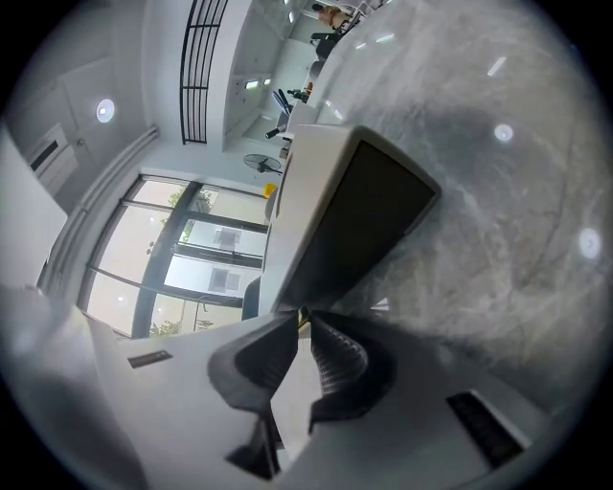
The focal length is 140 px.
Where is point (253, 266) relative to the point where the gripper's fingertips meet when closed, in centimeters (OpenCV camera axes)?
(-102.1, 40.4, 250.8)

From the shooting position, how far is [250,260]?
2644 mm

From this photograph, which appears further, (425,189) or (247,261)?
(247,261)

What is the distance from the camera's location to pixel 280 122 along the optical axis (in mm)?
350

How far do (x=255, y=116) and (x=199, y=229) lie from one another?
211.09 inches

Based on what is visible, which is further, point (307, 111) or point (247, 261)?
point (247, 261)

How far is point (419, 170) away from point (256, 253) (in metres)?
2.94

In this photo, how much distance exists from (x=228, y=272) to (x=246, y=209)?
1522 mm

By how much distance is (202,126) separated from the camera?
2682 mm

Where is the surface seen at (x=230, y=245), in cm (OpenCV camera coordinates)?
(-151.3, 6.1, 262.9)

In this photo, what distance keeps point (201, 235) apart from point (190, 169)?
1771 mm

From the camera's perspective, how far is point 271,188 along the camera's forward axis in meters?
3.17

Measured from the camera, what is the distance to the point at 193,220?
8.293ft

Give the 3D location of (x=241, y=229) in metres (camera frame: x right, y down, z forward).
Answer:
(-1.387, -0.277, 2.880)

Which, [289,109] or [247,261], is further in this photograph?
[247,261]

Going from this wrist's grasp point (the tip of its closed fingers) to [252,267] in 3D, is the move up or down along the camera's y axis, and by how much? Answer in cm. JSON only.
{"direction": "down", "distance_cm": 42.1}

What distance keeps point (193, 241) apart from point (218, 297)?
119.8cm

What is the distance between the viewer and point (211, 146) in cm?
307.8

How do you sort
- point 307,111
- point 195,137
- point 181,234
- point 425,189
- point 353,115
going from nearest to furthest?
point 425,189, point 353,115, point 307,111, point 181,234, point 195,137

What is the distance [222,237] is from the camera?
2.64 metres

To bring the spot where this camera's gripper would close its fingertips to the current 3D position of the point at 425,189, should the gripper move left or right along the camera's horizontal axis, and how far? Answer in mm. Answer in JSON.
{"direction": "right", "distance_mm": 59}

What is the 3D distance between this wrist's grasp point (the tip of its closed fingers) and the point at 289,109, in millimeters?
464

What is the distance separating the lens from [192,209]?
2.63 meters

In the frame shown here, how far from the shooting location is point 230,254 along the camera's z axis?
2.55 metres

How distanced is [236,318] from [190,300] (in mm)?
835

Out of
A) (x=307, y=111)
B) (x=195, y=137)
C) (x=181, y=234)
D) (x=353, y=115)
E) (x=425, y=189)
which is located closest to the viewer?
(x=425, y=189)

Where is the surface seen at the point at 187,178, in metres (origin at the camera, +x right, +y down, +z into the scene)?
(-2.924, -1.552, 2.740)
